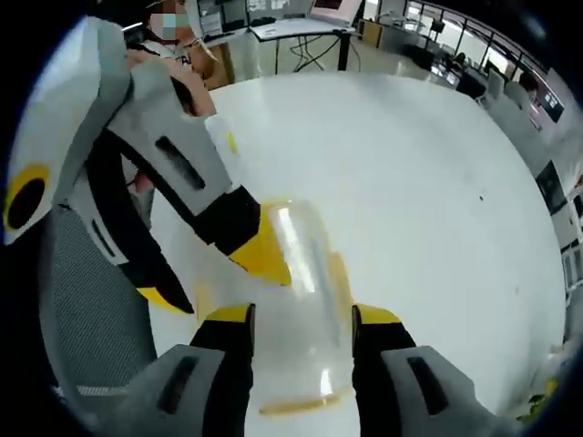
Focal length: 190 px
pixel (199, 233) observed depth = 8.0 centimetres
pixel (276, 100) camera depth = 36.1 centimetres
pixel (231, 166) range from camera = 7.0 centimetres
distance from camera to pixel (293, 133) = 30.8 centimetres
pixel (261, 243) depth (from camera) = 9.0 centimetres
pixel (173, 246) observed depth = 22.8 centimetres
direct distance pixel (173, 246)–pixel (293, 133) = 26.3 centimetres
